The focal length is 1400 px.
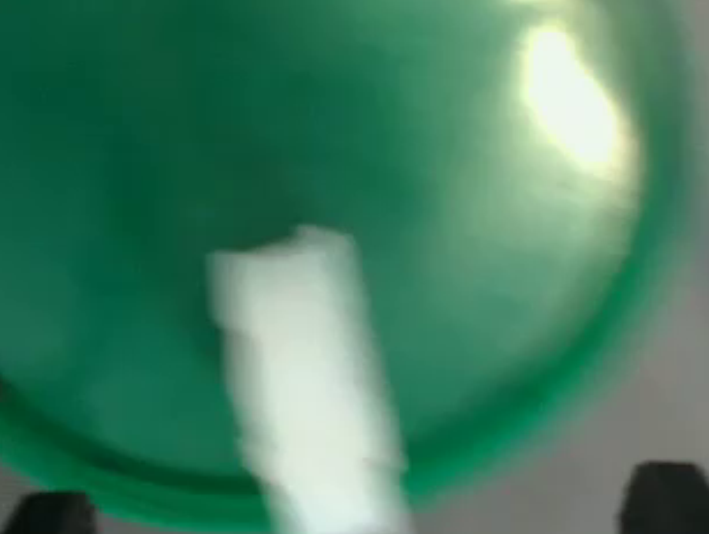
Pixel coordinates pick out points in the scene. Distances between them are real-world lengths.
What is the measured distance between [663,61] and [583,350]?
3.4cm

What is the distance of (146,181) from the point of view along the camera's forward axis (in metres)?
0.152

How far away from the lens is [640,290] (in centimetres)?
16.0

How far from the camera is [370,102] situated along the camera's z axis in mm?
149

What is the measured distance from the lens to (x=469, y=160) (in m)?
0.153

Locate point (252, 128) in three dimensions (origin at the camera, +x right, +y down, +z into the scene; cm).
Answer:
(-1.1, -1.5, 15.0)

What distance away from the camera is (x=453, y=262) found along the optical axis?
0.521 ft

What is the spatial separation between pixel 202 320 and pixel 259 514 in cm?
2.6

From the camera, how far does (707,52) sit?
149 mm

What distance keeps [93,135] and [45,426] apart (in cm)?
3.7

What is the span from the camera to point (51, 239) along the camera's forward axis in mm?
154

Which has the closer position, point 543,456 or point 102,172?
point 102,172

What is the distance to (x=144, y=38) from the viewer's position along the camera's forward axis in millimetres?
142

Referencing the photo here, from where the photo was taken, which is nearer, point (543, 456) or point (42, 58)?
point (42, 58)

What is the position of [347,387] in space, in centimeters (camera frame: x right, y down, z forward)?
(-0.1, 1.4, 15.9)

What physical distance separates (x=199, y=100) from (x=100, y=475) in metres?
0.048

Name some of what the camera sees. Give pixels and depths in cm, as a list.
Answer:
- lid [243,38]: 14.5 cm
- white terminal [308,387]: 15.8 cm
